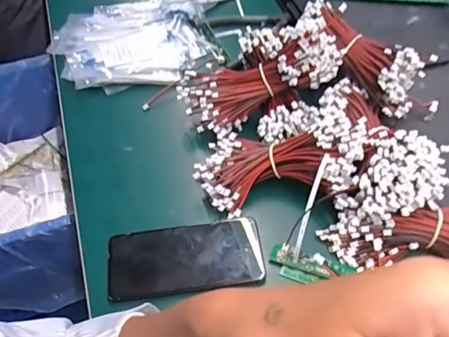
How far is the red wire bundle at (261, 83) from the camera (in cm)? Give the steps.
Opposite edges: (186, 111), (338, 44)
Physical size ≈ 19.1 cm
Size in pixels = √((338 − 186)² + (111 − 44)²) = 166 px
Focal length ≈ 410 px
Distance = focal length × physical size / size in pixels = 410 × 19.1 / 166 = 47.2 cm
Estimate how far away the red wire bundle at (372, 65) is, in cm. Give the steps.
Opposite edges: (326, 4), (424, 115)
Physical size ≈ 16.7 cm
Size in pixels = √((424 − 326)² + (115 − 4)²) = 148 px
Distance = focal length × physical size / size in pixels = 410 × 16.7 / 148 = 46.3 cm
